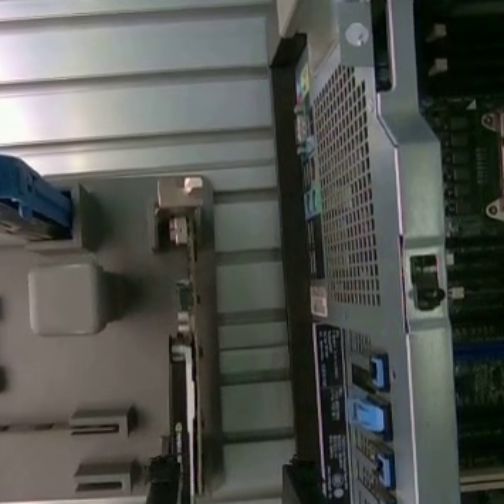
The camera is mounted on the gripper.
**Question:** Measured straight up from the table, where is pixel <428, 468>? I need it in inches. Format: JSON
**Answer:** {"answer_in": 6.1}

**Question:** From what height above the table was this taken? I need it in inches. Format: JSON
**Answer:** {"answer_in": 14.1}

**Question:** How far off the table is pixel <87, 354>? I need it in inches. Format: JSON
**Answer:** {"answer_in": 0.0}

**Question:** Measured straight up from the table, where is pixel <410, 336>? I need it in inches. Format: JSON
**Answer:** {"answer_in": 6.1}

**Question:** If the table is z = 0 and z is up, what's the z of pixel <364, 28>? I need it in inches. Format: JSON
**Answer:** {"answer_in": 5.5}

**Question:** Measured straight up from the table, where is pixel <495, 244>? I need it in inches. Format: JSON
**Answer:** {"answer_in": 0.0}

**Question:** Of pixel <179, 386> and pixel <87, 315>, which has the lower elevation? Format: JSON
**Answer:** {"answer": "pixel <179, 386>"}

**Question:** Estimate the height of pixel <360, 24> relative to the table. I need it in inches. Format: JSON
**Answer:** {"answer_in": 5.5}

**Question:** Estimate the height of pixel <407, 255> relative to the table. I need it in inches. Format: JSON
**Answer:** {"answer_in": 6.1}

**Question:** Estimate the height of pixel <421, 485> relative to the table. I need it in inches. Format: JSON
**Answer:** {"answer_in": 6.1}

